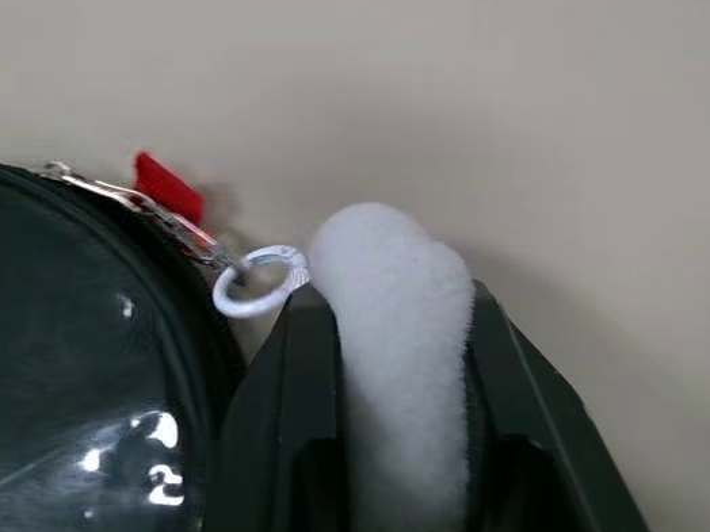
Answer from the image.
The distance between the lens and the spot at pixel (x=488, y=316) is 8 cm.
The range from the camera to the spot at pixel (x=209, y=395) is 11 cm.
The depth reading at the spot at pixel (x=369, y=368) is 7 cm.
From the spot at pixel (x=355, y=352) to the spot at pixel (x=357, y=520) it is 2 cm.
